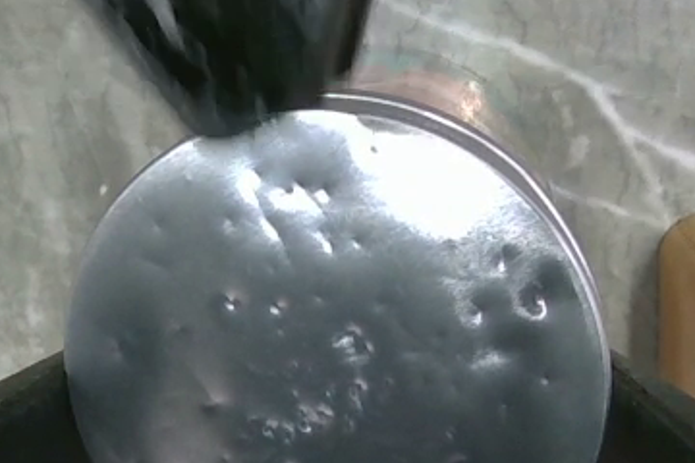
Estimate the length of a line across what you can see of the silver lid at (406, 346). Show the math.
True span ≈ 8.3 cm
Edge pixels: (87, 445), (592, 290)
Span in pixels = sqrt((592 - 87)^2 + (445 - 290)^2) = 528 px
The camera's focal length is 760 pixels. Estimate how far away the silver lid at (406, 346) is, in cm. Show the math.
Distance = focal length * true span / span in pixels = 760 * 8.3 / 528 = 11.9 cm
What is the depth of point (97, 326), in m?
0.12
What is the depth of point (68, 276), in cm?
23.6
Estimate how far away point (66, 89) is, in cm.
21.5
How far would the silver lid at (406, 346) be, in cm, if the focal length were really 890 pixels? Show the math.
Distance = focal length * true span / span in pixels = 890 * 8.3 / 528 = 14.0 cm
